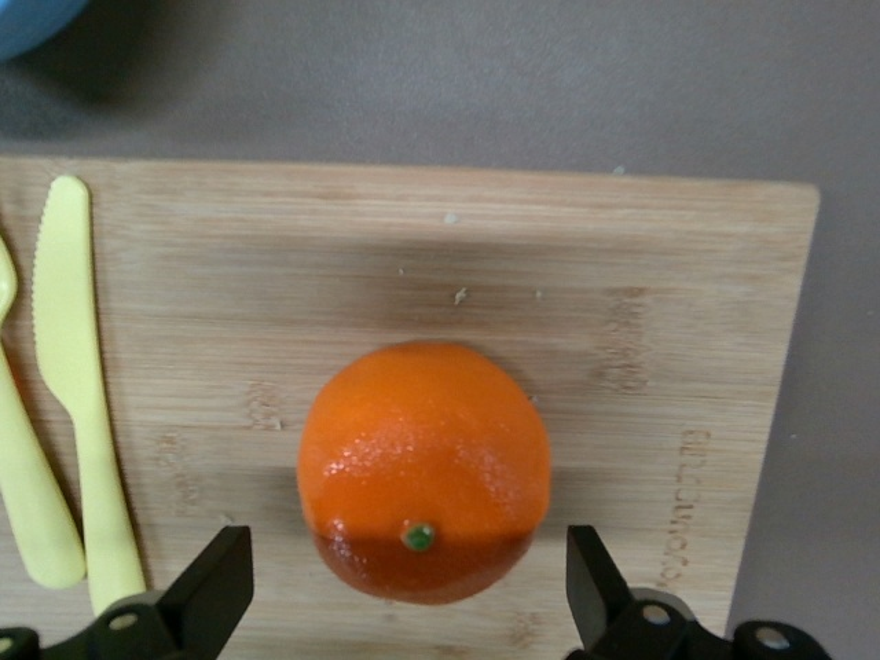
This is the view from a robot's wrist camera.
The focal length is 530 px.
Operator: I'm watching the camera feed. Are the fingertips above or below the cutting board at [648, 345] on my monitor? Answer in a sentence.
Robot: In the image, the fingertips are below the cutting board at [648, 345].
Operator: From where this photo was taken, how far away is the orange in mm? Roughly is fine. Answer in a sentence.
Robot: From the viewpoint of this photo, the orange is 135 millimetres away.
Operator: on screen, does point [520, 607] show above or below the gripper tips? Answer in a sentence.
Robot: In the image, point [520, 607] is below the gripper tips.
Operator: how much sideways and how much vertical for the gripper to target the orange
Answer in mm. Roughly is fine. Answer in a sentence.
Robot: In the plane at right angles to the fingers, the tool must move to align with the orange by 5 millimetres to the right and 31 millimetres up.
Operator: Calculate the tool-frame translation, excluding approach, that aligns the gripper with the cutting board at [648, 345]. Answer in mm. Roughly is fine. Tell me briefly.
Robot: You'd move 79 millimetres to the right and 57 millimetres up.
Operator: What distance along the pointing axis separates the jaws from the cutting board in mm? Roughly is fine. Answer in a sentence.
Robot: To be level with the cutting board, the gripper must still advance 19 millimetres.
